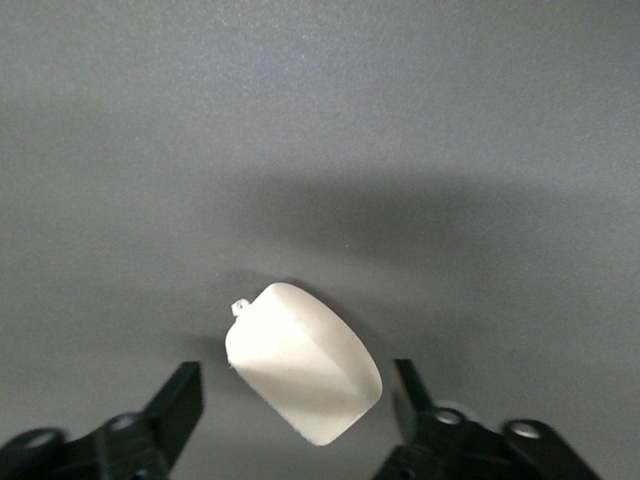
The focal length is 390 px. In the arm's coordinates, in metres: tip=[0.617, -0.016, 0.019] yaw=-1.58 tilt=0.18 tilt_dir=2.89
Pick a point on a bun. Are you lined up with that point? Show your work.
Bun: pixel (300, 375)
Where the gripper would land: (298, 390)
Error right in the picture: about 0.003 m
Error up in the picture: about 0.018 m
Picture right, in the arm's axes = (cos(yaw), sin(yaw)) = (cos(-1.58), sin(-1.58)) = (-0.009, -1.000)
Picture up, in the arm's axes = (-sin(yaw), cos(yaw)) = (1.000, -0.009)
Move = error right * picture right + error up * picture up = 0.003 * (-0.009, -1.000) + 0.018 * (1.000, -0.009) = (0.018, -0.003) m
Target = tip + move = (0.617, -0.016) + (0.018, -0.003) = (0.635, -0.019) m
Distance to move = sqrt(0.018^2 + (-0.003)^2) = 0.018 m
Lined up (within 0.02 m)? 0.018 < 0.02, so yes
